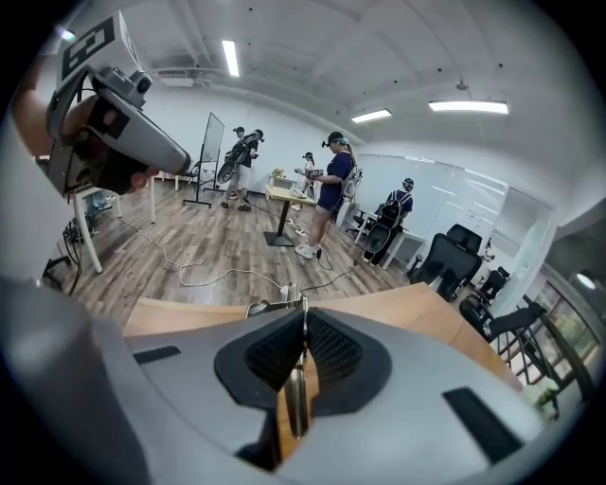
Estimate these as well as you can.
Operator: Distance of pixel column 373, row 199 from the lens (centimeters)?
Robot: 372.7 cm
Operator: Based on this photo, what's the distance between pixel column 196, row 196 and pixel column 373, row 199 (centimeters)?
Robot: 426.5 cm
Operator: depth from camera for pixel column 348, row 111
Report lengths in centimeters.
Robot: 358.9 cm
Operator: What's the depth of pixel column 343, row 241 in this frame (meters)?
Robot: 2.990 m
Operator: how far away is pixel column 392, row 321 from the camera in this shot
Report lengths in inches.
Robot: 12.4 in
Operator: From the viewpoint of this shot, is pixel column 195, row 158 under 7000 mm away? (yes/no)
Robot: yes
